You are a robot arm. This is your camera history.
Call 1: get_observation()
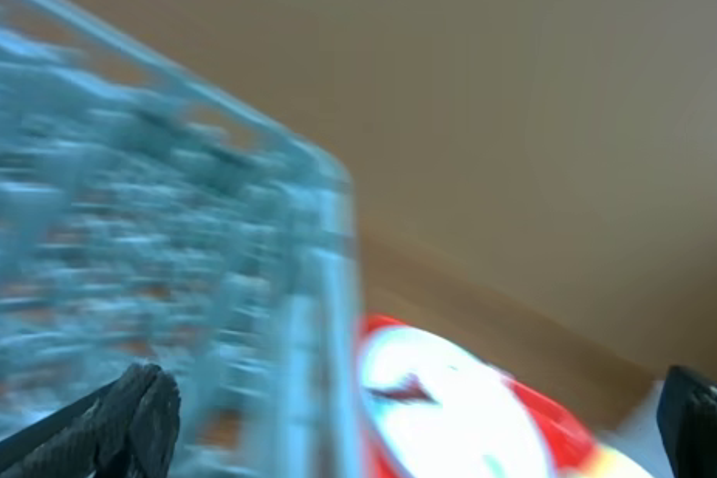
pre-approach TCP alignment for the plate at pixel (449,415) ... Right: 28 millimetres; down: 279 millimetres.
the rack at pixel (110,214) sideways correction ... Left: 222 millimetres.
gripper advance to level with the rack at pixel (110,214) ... 253 millimetres.
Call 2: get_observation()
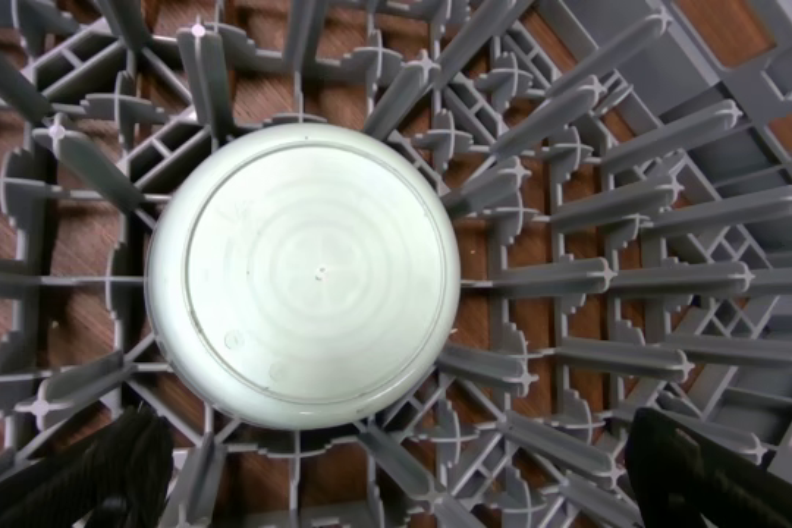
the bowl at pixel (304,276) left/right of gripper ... Left.
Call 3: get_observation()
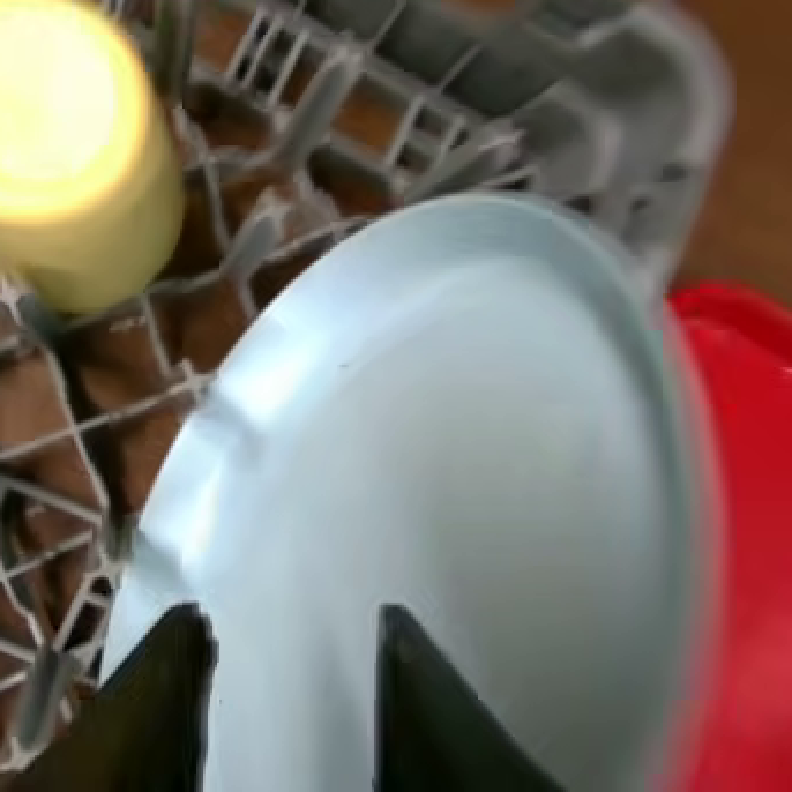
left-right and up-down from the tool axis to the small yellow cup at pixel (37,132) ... Left: 58 millimetres; up: 47 millimetres.
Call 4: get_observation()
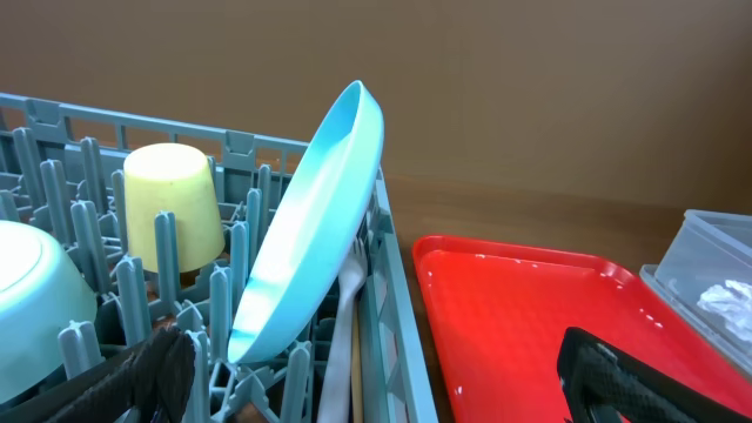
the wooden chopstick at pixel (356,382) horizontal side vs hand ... Left.
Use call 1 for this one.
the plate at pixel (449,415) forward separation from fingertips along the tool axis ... 247 millimetres.
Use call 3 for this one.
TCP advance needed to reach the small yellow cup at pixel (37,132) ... 108 millimetres.
